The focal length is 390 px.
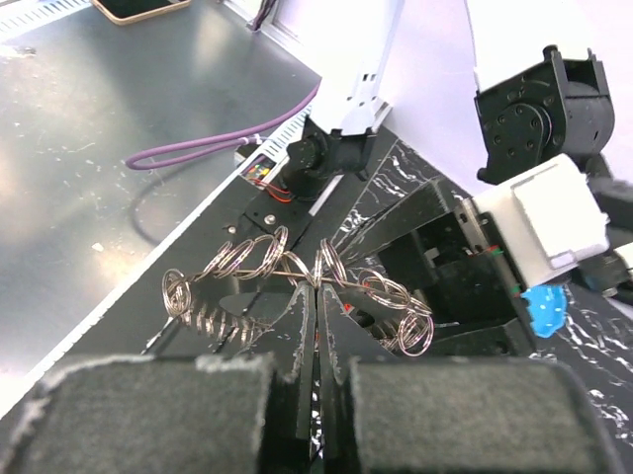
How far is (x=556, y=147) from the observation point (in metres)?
0.234

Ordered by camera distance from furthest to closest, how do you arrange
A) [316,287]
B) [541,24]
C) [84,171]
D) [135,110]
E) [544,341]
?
[544,341] → [135,110] → [84,171] → [541,24] → [316,287]

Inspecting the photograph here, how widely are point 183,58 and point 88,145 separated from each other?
0.227 metres

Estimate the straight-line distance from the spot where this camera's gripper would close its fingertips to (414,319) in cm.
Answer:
4.7

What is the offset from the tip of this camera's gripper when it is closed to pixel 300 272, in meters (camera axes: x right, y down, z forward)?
(-0.007, -0.007, 0.010)

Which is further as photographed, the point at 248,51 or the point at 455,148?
the point at 455,148

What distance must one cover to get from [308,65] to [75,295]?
1.824ft

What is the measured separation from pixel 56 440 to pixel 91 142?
0.548 m

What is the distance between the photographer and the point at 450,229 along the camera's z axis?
0.218 meters

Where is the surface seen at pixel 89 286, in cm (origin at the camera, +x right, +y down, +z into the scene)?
(-24.7, 4.9, 41.1)

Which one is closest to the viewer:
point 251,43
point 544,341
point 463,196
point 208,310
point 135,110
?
point 208,310

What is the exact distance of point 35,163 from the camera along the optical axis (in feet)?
1.464

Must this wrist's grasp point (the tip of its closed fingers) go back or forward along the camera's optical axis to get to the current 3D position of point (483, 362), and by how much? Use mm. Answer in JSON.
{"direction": "back", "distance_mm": 115}

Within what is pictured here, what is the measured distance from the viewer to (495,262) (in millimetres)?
203

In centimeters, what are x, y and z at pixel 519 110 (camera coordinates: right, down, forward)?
(12.6, -8.3, 24.3)

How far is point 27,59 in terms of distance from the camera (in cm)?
50.2

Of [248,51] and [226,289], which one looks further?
[248,51]

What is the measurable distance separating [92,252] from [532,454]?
1.578ft

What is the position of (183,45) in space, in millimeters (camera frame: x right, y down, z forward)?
(-223, -318, 624)

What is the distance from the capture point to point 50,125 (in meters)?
0.475

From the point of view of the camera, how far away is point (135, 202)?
1.550 ft

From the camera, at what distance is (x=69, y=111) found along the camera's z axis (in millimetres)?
493

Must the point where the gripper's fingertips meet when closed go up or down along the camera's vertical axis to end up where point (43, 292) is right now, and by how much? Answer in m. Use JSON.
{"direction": "down", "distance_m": 0.033}

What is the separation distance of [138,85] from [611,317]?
925 mm

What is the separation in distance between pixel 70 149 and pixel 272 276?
446mm

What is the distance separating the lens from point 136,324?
410mm

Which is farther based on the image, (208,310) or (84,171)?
(84,171)
